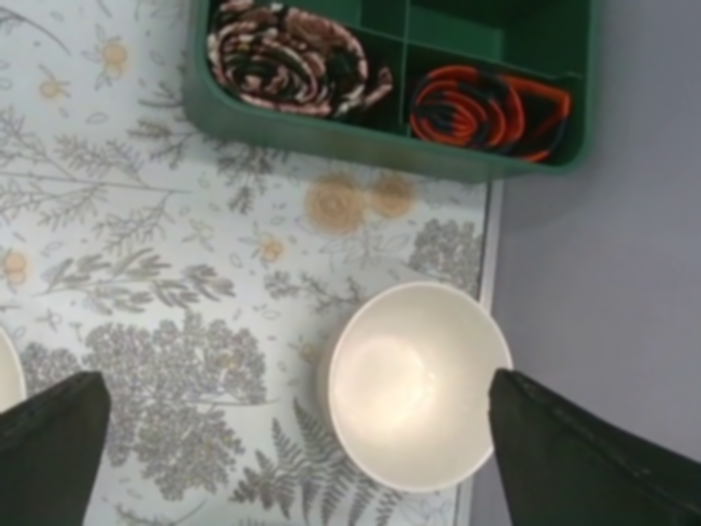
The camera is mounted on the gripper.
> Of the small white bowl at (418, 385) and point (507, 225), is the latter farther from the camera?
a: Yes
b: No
a
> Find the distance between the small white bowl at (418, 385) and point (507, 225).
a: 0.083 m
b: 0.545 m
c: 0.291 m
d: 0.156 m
d
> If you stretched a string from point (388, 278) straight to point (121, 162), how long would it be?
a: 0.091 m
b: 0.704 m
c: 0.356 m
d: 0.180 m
d
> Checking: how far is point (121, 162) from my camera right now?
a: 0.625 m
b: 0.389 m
b
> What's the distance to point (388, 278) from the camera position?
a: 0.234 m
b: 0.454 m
b
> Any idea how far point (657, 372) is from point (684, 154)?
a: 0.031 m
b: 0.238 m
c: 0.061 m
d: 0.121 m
d
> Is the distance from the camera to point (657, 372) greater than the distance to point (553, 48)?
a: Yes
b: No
b
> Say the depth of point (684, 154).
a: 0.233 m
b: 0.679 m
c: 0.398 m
c
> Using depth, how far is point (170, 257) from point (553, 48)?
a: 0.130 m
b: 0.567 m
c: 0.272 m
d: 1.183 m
c
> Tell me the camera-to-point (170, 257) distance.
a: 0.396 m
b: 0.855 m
a
